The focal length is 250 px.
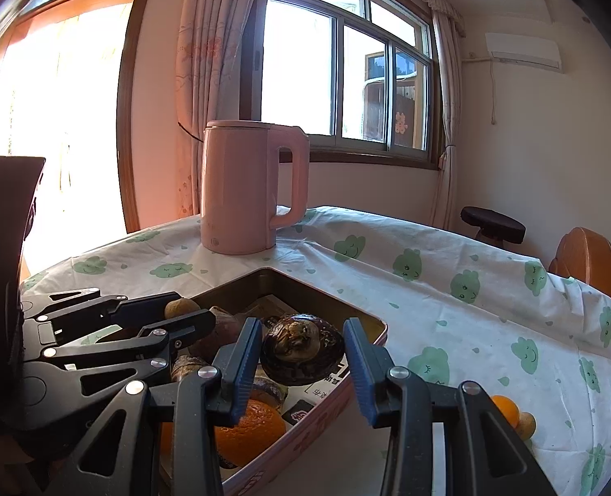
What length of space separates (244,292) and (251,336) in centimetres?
16.4

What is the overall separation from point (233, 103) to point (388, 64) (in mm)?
1286

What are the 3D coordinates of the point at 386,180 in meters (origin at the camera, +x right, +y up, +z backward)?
(0.564, 0.475, -1.653)

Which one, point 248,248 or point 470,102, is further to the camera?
point 470,102

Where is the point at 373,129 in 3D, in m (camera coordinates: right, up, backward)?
(0.481, 0.845, -1.600)

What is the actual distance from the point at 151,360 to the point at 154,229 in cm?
40.6

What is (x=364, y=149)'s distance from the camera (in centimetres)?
154.3

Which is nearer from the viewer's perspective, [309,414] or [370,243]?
[309,414]

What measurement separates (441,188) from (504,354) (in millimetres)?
2167

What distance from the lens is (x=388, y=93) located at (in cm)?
150.9

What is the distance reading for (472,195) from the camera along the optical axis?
6.486 feet

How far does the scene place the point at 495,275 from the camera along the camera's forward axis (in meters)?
0.278

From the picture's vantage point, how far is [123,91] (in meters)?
0.653

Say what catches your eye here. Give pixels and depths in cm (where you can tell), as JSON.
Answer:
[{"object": "small orange", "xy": [506, 409]}, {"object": "tan round fruit", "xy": [526, 425]}, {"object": "dark purple fruit", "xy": [302, 348], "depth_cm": 10.6}]

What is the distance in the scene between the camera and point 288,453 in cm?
10.6

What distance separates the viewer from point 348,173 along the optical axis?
4.729 feet

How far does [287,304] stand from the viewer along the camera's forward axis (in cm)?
26.8

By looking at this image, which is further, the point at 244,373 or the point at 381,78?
the point at 381,78
